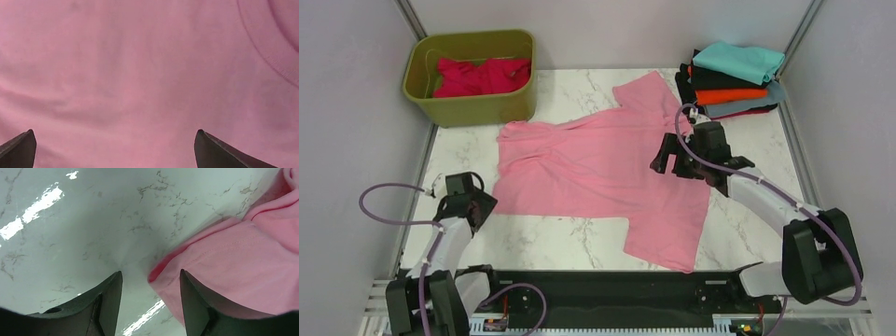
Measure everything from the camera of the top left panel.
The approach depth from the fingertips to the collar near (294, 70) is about 5.2 centimetres.
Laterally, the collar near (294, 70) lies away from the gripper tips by 11.7 centimetres to the right.
